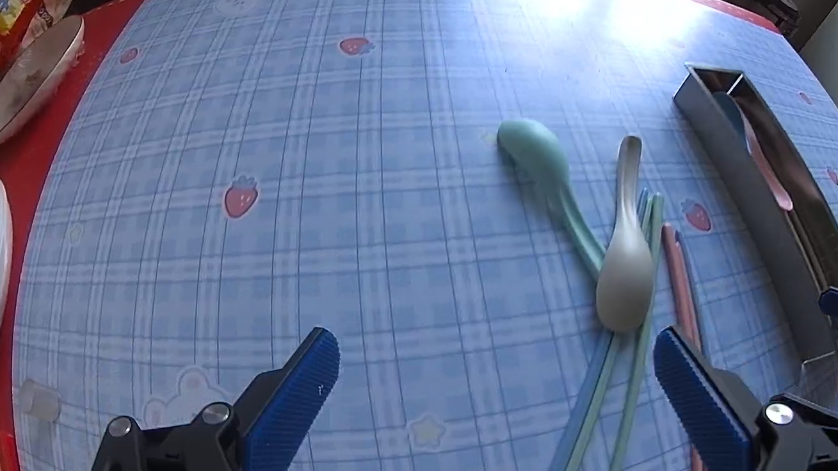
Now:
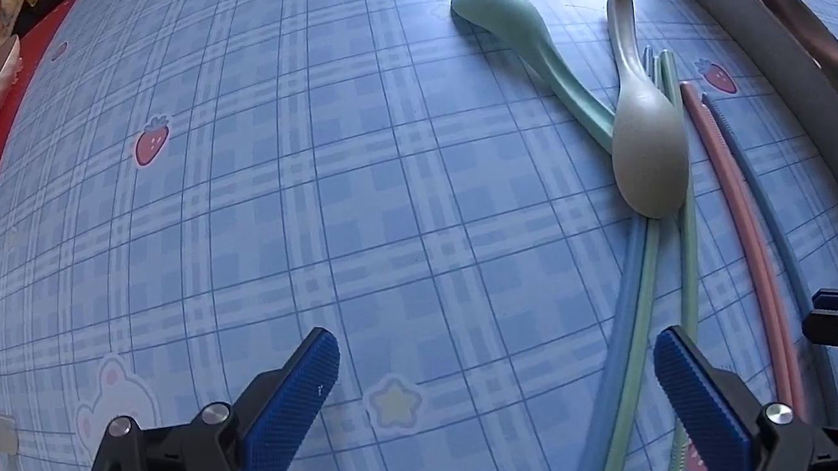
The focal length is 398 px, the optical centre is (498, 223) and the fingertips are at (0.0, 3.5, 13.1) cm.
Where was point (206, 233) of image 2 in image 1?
[295, 293]
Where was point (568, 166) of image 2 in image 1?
[565, 287]
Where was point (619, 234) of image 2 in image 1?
[592, 340]
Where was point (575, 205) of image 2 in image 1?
[565, 316]
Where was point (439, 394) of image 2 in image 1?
[457, 429]
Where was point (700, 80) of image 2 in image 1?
[681, 220]
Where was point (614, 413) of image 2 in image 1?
[569, 455]
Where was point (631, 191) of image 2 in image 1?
[605, 312]
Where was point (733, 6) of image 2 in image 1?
[727, 151]
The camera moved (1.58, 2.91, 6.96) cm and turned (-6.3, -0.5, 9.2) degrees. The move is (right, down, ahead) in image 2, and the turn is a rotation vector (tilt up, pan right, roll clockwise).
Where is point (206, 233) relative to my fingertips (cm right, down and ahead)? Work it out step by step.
In image 1: (295, 293)
Lens distortion: too large to triangulate
Depth by eye ≈ 13.0 cm
Right of the camera ≈ -12.0 cm
Down from the camera ≈ 0.4 cm
From the fingertips = (right, down, depth) − fingertips = (-12.0, 0.4, 13.0) − (0.0, 3.5, 13.1) = (-12.0, -3.1, -0.1) cm
Is that point where the fingertips would close? no
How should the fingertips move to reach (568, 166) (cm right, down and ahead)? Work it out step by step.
In image 1: (565, 287)
Lens distortion: small
With the camera's turn undone = (565, 287) rotated by (6.3, 0.5, -9.2) degrees = (574, 231)
Disparity in y = 231 − 166 = 65 px
Pixels from centre = 231 − 223 = 8 px
Depth = (focal length × move down − pixels from centre × move ahead) / disparity = (398 × 2.91 − 8 × 6.96) / 65 = (1158.18 − 55.68) / 65 = 1102.5 / 65 = 17.0 cm
Right of the camera = (x − centre x) × depth / focal length = (568 − 498) × 17.0 / 398 = 3.0 cm
Down from the camera = (y − centre y) × depth / focal length = (166 − 223) × 17.0 / 398 = -2.4 cm
From the fingertips = (right, down, depth) − fingertips = (3.0, -2.4, 17.0) − (0.0, 3.5, 13.1) = (3.0, -5.9, 3.9) cm
Is that point where the fingertips would close? no
